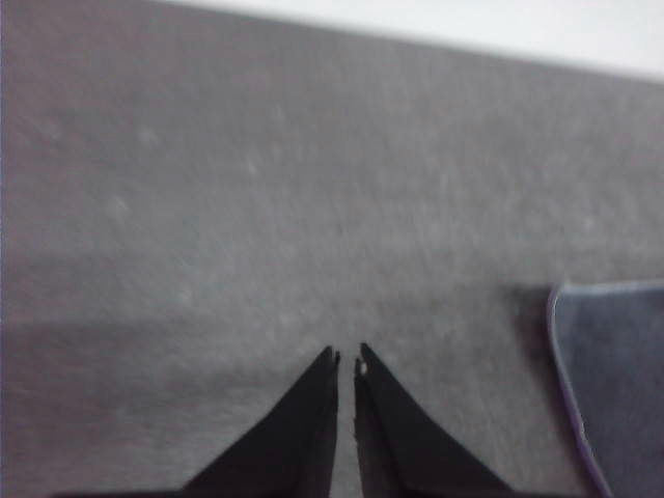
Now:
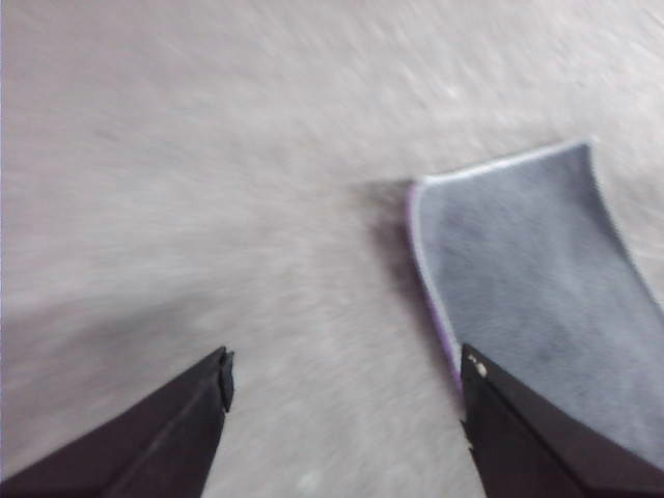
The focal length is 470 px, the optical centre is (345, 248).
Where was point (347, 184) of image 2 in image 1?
[496, 282]
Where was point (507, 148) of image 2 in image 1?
[638, 274]
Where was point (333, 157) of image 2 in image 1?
[487, 261]
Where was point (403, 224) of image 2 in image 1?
[541, 320]
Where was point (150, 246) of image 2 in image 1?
[361, 302]
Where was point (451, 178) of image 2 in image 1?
[585, 291]
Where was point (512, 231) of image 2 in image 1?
[639, 343]
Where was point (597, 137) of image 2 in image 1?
out of view
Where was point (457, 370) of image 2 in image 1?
[582, 443]
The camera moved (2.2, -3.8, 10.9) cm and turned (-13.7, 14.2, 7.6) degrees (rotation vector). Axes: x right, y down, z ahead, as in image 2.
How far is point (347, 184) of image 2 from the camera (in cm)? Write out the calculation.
In image 1: (496, 282)
Lens distortion: small
Without the rotation = (496, 282) rotated by (13.7, -14.2, -7.6) degrees = (371, 157)
Shift in y = 157 − 184 = -27 px
Pixels from centre = 157 − 248 = -91 px
Depth = (focal length × move down − pixels from centre × move ahead) / shift = (470 × (-3.8) − (-91) × 10.9) / (-27) = (-1786 − (-991.9)) / (-27) = -794.1 / (-27) = 29.4 cm
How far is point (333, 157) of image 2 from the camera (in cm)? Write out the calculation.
In image 1: (487, 261)
Lens distortion: small
Without the rotation = (487, 261) rotated by (13.7, -14.2, -7.6) degrees = (361, 138)
Shift in x = 361 − 333 = 28 px
Pixels from centre = 361 − 345 = 16 px
Depth = (focal length × move right − pixels from centre × move ahead) / shift = (470 × 2.2 − 16 × 10.9) / 28 = (1034 − 174.4) / 28 = 859.6 / 28 = 30.7 cm
